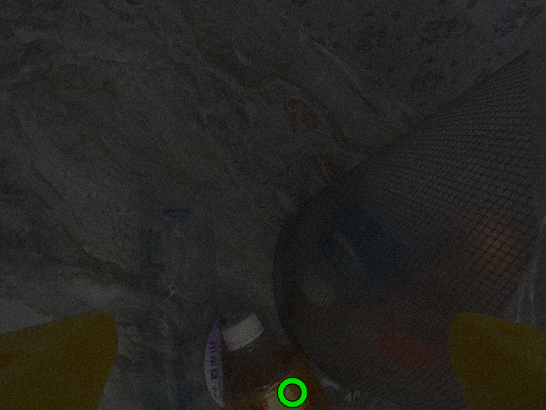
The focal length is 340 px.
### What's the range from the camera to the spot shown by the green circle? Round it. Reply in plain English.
Depth: 23 centimetres.

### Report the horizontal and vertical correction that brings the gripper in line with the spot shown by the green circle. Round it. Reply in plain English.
Move 1 centimetre right and 15 centimetres down.

